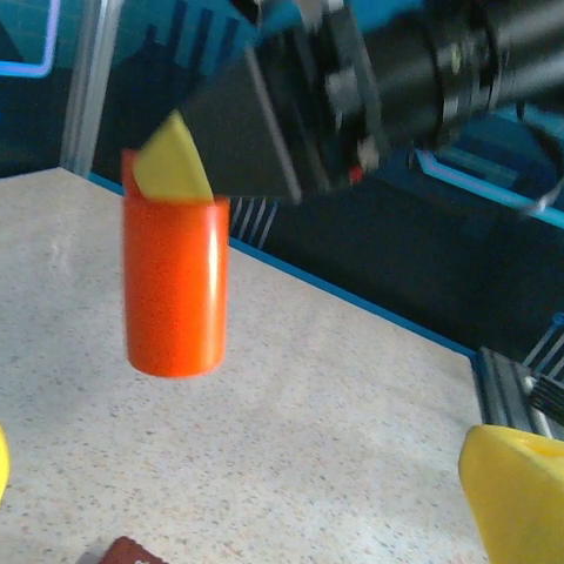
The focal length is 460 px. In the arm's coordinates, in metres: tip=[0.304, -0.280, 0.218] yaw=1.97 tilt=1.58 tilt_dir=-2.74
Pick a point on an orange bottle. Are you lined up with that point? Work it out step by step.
Orange bottle: at (174, 241)
Where the gripper would land if lowered vertically: below the picture
Error right in the picture: about -0.024 m
Error up in the picture: about 0.119 m
Picture right, in the arm's axes = (cos(yaw), sin(yaw)) = (cos(1.97), sin(1.97)) = (-0.389, 0.921)
Picture up, in the arm's axes = (-sin(yaw), cos(yaw)) = (-0.921, -0.389)
Move = error right * picture right + error up * picture up = -0.024 * (-0.389, 0.921) + 0.119 * (-0.921, -0.389) = (-0.100, -0.068) m
New position = tip + move = (0.304, -0.280) + (-0.100, -0.068) = (0.204, -0.348) m
Length of the move = sqrt((-0.100)^2 + (-0.068)^2) = 0.121 m
Lined up (within 0.02 m)? 0.121 >= 0.02, so no
